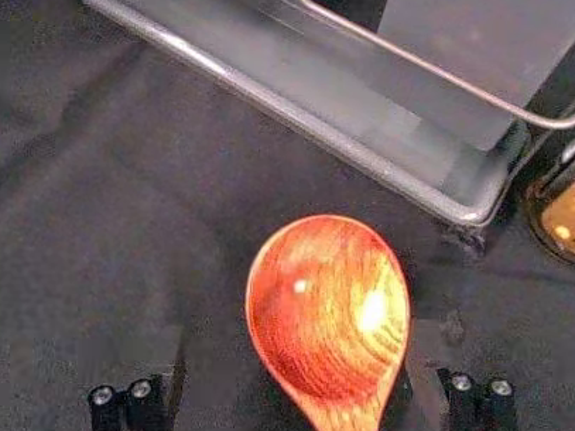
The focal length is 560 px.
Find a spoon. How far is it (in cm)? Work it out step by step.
Position in the image: (325, 290)
Endpoints: (309, 420), (343, 218)
Size in pixels = sqrt((343 - 309)^2 + (420 - 218)^2) = 205 px
True size ≈ 7.4 cm
Distance from the camera = focal length * true size / size in pixels = 560 * 7.4 / 205 = 20.2 cm
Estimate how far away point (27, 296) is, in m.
0.225
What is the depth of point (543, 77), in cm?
17.8
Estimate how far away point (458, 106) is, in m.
0.211
